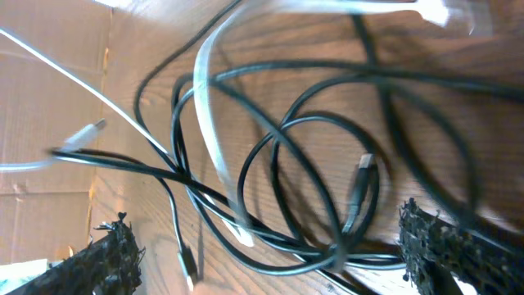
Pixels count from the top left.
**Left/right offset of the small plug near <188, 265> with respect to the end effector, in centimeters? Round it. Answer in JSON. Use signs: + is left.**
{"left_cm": 8}

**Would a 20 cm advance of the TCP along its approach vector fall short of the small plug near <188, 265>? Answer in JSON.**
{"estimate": false}

